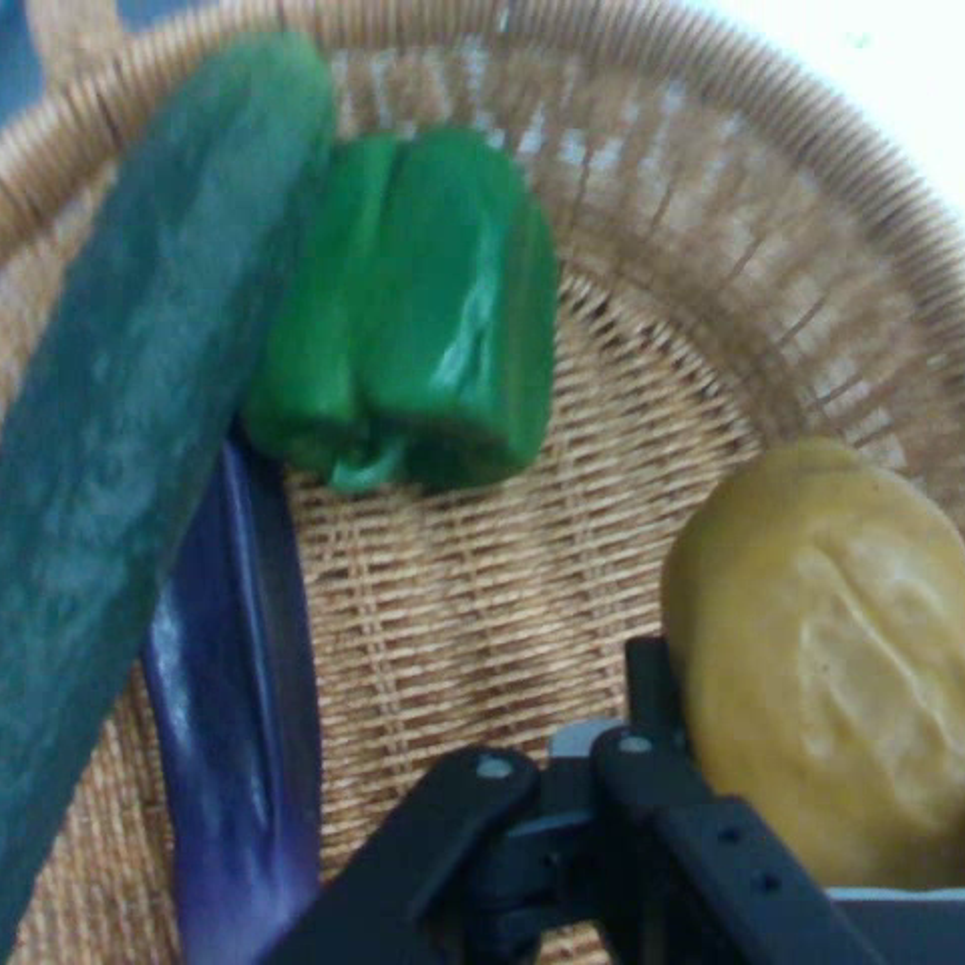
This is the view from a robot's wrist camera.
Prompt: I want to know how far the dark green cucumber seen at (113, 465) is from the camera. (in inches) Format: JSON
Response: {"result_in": 9.3}

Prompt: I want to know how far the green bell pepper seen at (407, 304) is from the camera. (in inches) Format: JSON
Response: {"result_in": 10.7}

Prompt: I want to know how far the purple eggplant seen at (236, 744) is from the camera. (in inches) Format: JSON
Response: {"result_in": 11.2}

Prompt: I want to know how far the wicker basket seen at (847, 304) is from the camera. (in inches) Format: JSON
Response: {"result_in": 11.7}

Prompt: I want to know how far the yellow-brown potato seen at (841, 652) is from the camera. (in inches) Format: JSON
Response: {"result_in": 5.7}

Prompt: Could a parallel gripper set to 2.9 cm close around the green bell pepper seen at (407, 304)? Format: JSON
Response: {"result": false}

